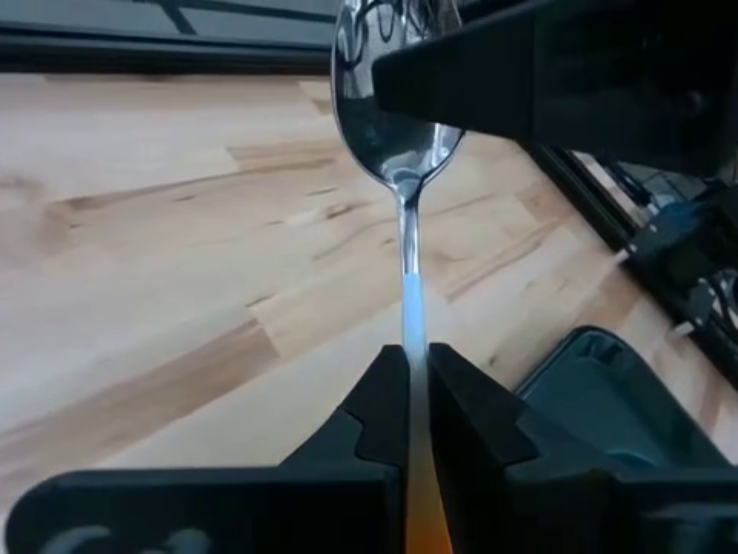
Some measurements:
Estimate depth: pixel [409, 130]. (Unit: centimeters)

12.4 centimeters

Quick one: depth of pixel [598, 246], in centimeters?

58.0 centimeters

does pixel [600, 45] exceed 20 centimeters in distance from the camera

no

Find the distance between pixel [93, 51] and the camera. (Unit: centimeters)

31.5 centimeters

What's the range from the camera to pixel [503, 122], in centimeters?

11.3 centimeters

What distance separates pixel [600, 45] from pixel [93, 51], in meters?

0.321 meters

